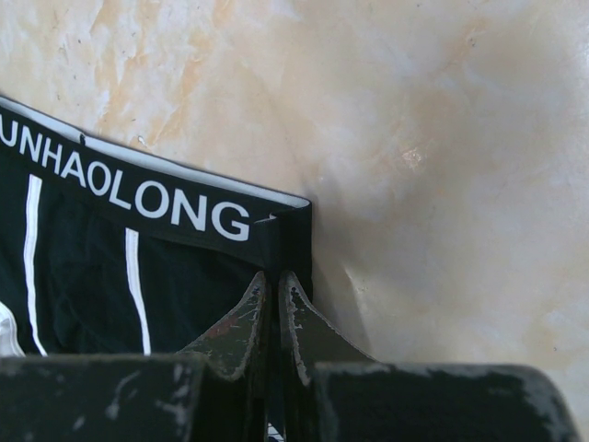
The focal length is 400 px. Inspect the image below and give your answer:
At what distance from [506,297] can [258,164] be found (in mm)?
102

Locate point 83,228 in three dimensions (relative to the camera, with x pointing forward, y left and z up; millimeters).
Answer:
(223, 120, -4)

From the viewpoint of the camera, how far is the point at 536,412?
0.031 metres

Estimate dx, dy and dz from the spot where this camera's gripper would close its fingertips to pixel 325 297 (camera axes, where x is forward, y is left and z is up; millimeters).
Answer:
(15, -19, -10)

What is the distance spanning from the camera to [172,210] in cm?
18.1

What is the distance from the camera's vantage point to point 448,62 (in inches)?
4.73

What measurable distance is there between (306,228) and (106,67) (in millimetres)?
126

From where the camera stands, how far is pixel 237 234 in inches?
6.72

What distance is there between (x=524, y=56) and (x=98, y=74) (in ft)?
0.596

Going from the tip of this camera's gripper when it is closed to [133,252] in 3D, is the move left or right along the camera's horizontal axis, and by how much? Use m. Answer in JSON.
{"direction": "left", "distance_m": 0.075}

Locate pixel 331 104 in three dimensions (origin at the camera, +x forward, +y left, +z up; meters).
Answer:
(0.141, -0.013, 0.041)

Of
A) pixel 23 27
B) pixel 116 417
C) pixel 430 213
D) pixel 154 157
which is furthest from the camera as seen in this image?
pixel 23 27

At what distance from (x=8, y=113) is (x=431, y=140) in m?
0.238

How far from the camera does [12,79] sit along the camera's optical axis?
22.7cm

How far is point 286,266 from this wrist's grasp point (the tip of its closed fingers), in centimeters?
1.2

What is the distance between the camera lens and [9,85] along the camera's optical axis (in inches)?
9.06

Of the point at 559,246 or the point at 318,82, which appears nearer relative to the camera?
the point at 559,246

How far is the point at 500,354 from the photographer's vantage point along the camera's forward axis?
0.136 m

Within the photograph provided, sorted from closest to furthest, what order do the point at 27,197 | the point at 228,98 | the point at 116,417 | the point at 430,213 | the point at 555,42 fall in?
the point at 116,417 < the point at 555,42 < the point at 430,213 < the point at 228,98 < the point at 27,197

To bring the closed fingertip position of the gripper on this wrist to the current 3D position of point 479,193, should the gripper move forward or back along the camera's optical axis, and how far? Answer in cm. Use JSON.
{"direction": "back", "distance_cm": 2.3}

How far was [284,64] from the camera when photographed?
0.145 metres

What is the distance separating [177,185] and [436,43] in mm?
118

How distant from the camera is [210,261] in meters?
0.182

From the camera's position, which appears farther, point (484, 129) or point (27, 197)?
point (27, 197)

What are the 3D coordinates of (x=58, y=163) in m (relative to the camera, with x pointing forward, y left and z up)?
(0.216, 0.130, 0.032)

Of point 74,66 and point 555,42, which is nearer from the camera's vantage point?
point 555,42

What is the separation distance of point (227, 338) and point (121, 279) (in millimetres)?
153
